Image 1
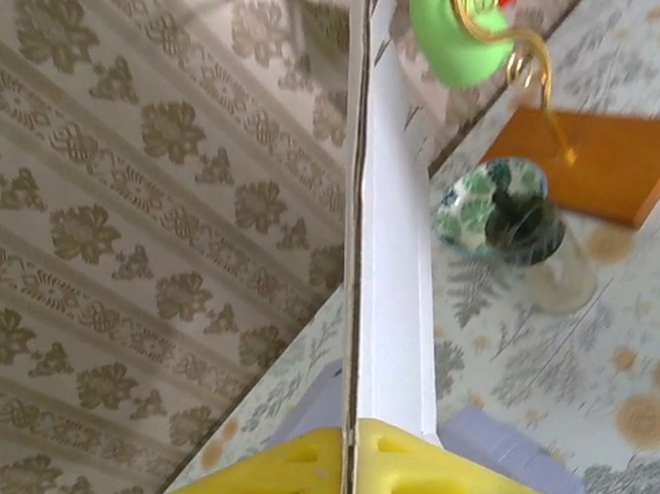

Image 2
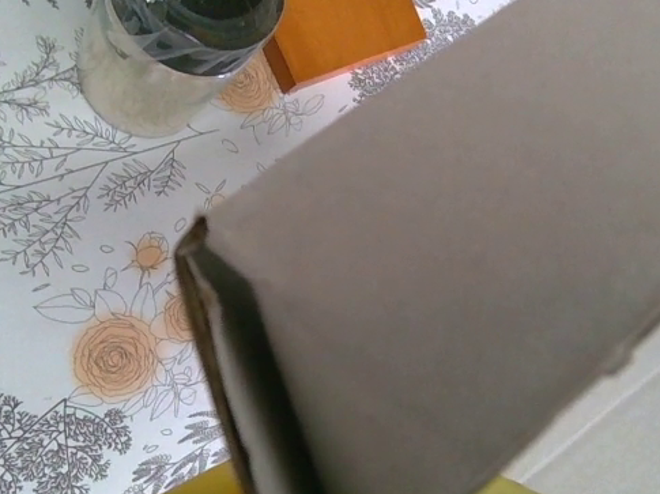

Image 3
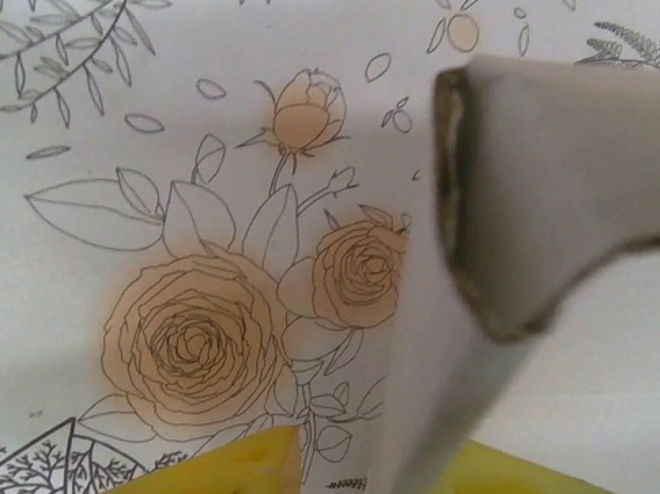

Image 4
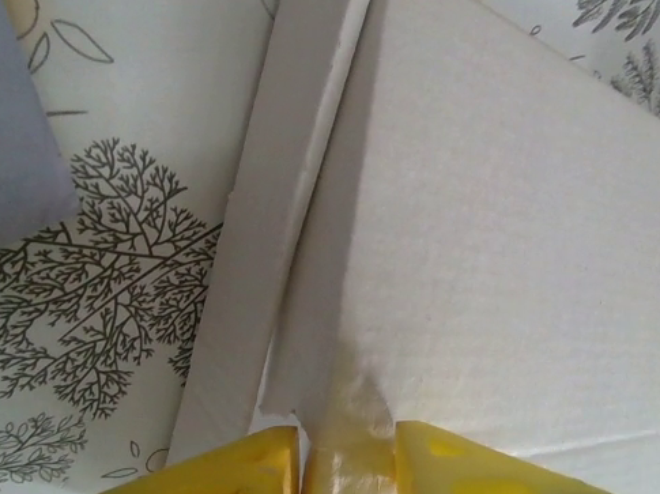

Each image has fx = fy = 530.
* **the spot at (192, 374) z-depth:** 121 millimeters
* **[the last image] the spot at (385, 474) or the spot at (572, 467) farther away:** the spot at (572, 467)
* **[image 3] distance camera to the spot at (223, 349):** 118 millimeters
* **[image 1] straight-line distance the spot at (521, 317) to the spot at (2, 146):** 521 millimeters
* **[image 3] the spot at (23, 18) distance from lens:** 101 millimeters
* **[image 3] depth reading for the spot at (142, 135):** 109 millimeters
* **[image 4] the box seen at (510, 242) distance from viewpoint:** 106 millimeters
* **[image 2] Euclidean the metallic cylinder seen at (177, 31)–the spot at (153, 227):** 122 millimeters
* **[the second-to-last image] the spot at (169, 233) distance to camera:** 112 millimeters
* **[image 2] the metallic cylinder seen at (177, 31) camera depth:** 185 millimeters
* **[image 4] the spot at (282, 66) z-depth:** 101 millimeters
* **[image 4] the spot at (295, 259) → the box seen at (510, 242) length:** 44 millimeters
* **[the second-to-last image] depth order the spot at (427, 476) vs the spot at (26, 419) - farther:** the spot at (26, 419)
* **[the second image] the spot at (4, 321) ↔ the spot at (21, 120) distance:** 95 millimeters
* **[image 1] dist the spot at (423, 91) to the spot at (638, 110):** 251 millimeters
